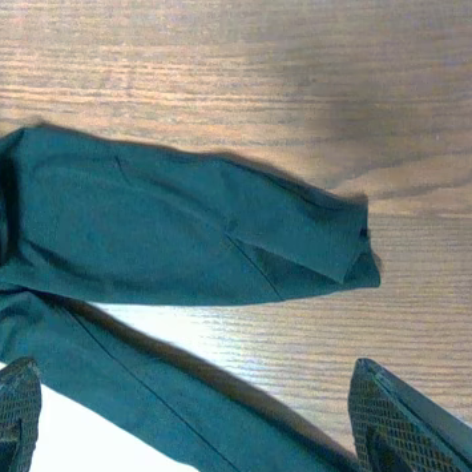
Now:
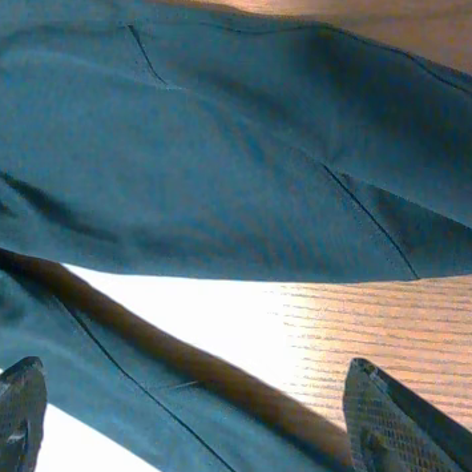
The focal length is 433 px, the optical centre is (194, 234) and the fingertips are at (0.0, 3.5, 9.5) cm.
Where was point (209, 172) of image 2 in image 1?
[159, 239]
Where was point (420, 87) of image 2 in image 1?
[270, 190]
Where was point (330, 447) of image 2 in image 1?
[254, 401]
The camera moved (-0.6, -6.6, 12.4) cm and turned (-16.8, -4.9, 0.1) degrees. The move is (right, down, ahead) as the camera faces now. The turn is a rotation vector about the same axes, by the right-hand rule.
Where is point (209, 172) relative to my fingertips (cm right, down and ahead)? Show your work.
Same point in image 1: (159, 239)
Lens distortion: small
Corrected for the turn = (159, 239) rotated by (16.8, 4.9, -0.1) degrees = (196, 109)
Disparity in y = 109 - 172 = -63 px
Pixels from centre = 109 - 234 = -125 px
Depth = (focal length · move down - pixels from centre · move ahead) / disparity = (433 · (-6.6) - (-125) · 12.4) / (-63) = (-2857.8 - (-1550)) / (-63) = -1307.8 / (-63) = 20.8 cm
Right of the camera = (x - centre x) · depth / focal length = (209 - 194) · 20.8 / 433 = 0.7 cm
Down from the camera = (y - centre y) · depth / focal length = (172 - 234) · 20.8 / 433 = -3.0 cm
From the fingertips = (right, down, depth) - fingertips = (0.7, -3.0, 20.8) - (0.0, 3.5, 9.5) = (0.7, -6.5, 11.3) cm
Would the fingertips close on that exact spot? no
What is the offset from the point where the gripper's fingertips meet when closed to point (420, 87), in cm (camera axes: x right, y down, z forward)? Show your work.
Same point in image 1: (270, 190)
Lens distortion: small
Corrected for the turn = (270, 190) rotated by (16.8, 4.9, -0.1) degrees = (317, 51)
Disparity in x = 317 - 420 = -103 px
Pixels from centre = 317 - 194 = 123 px
Depth = (focal length · move right - pixels from centre · move ahead) / disparity = (433 · (-0.6) - 123 · 12.4) / (-103) = (-259.8 - 1525.2) / (-103) = -1785 / (-103) = 17.3 cm
Right of the camera = (x - centre x) · depth / focal length = (420 - 194) · 17.3 / 433 = 9.0 cm
Down from the camera = (y - centre y) · depth / focal length = (87 - 234) · 17.3 / 433 = -5.9 cm
From the fingertips = (right, down, depth) - fingertips = (9.0, -5.9, 17.3) - (0.0, 3.5, 9.5) = (9.0, -9.4, 7.8) cm
Would the fingertips close on that exact spot? no
